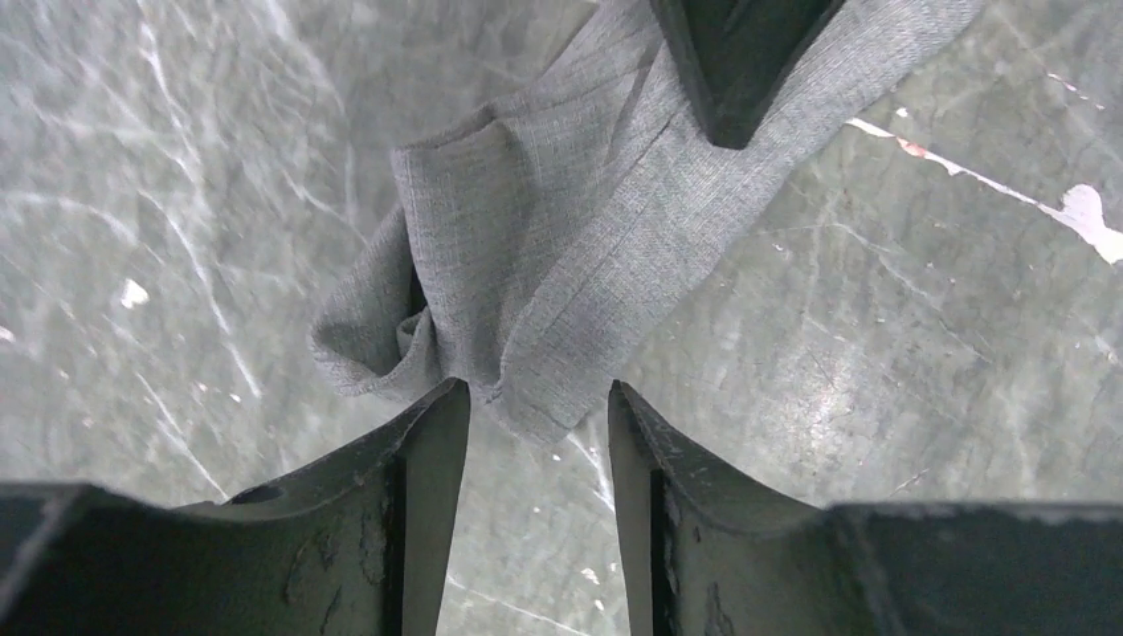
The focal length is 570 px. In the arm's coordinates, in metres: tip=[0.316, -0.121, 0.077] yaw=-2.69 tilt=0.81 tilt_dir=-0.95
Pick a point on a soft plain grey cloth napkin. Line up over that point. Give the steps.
Soft plain grey cloth napkin: at (571, 215)
Where the gripper would land: (566, 360)
Error right in the image ≈ 0.002 m
Error up in the image ≈ 0.049 m
Image right, in the arm's axes = (cos(yaw), sin(yaw)) = (cos(-2.69), sin(-2.69)) = (-0.900, -0.436)
Image up, in the arm's axes = (-sin(yaw), cos(yaw)) = (0.436, -0.900)
Move = error right * image right + error up * image up = 0.002 * (-0.900, -0.436) + 0.049 * (0.436, -0.900) = (0.020, -0.045) m
Target = tip + move = (0.316, -0.121) + (0.020, -0.045) = (0.336, -0.166) m
Length of the move = sqrt(0.020^2 + (-0.045)^2) = 0.049 m
Lined up before the move (within 0.02 m)? 0.049 >= 0.02, so no
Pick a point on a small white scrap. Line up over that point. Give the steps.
Small white scrap: at (134, 297)
Where the gripper would land: (566, 360)
Error right in the image ≈ -0.188 m
Error up in the image ≈ 0.017 m
Image right, in the arm's axes = (cos(yaw), sin(yaw)) = (cos(-2.69), sin(-2.69)) = (-0.900, -0.436)
Image up, in the arm's axes = (-sin(yaw), cos(yaw)) = (0.436, -0.900)
Move = error right * image right + error up * image up = -0.188 * (-0.900, -0.436) + 0.017 * (0.436, -0.900) = (0.177, 0.067) m
Target = tip + move = (0.316, -0.121) + (0.177, 0.067) = (0.493, -0.054) m
Length of the move = sqrt(0.177^2 + 0.067^2) = 0.189 m
Lined up before the move (within 0.02 m)? 0.189 >= 0.02, so no
